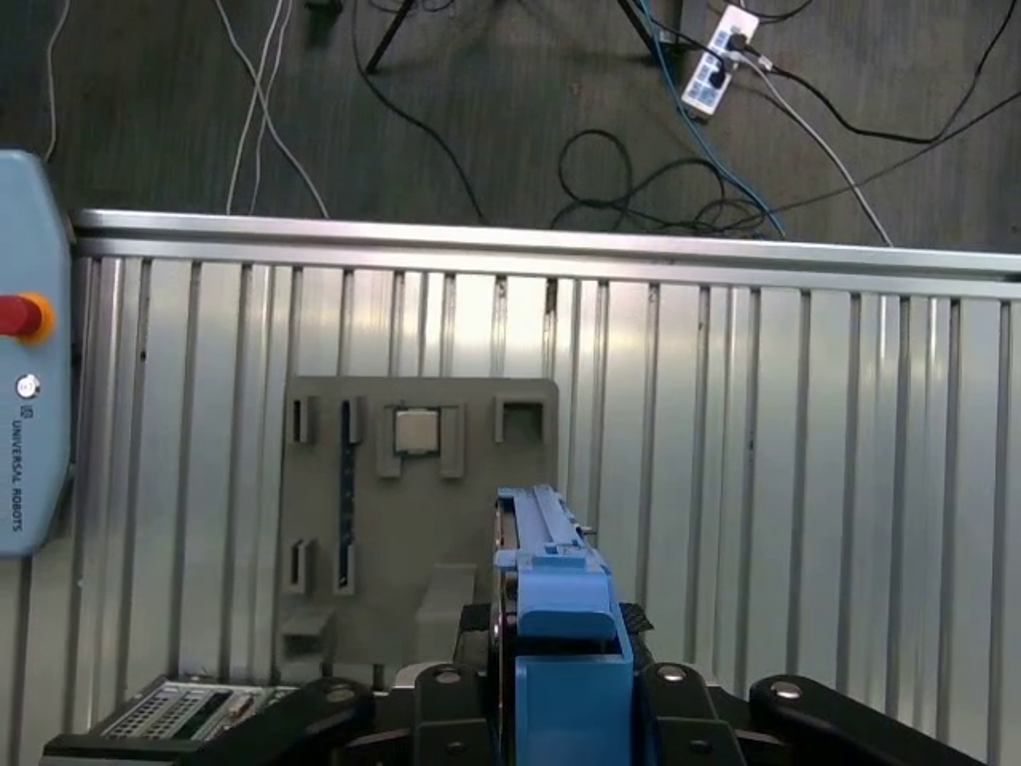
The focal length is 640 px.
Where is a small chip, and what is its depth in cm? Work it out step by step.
Position in the image: (417, 430)
Endpoints: (417, 409), (417, 455)
Apparent size = 455 - 409 = 46 px
Real size ≈ 3.5 cm
Depth = focal length · real size / apparent size = 640 · 3.5 / 46 = 48.7 cm
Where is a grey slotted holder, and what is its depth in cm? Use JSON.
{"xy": [420, 497], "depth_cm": 48.1}
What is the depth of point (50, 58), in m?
1.37
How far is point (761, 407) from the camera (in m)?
0.49
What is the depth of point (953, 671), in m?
0.49
